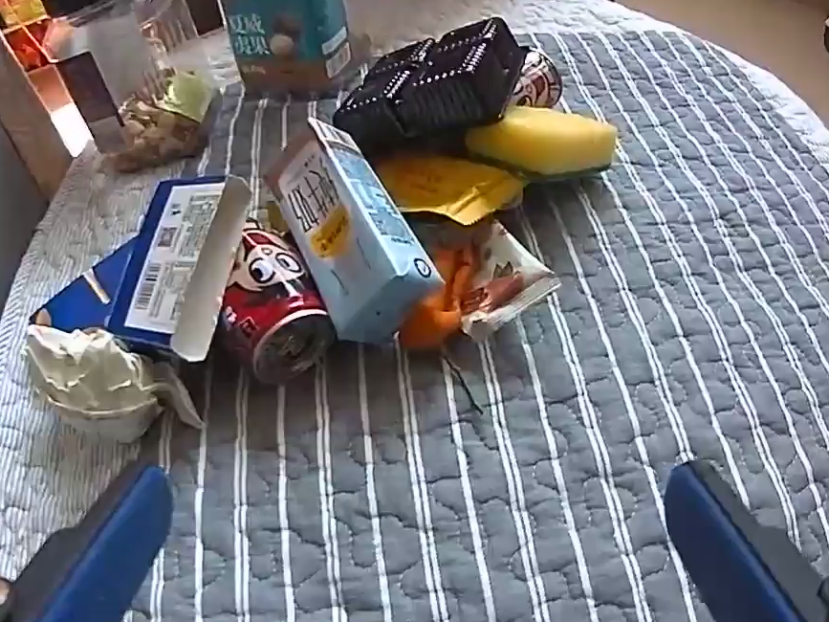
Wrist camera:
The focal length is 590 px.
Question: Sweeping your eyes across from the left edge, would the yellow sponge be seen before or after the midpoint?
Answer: after

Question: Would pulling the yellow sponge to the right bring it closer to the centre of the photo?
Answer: no

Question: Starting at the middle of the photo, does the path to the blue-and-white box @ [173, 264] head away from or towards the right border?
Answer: away from

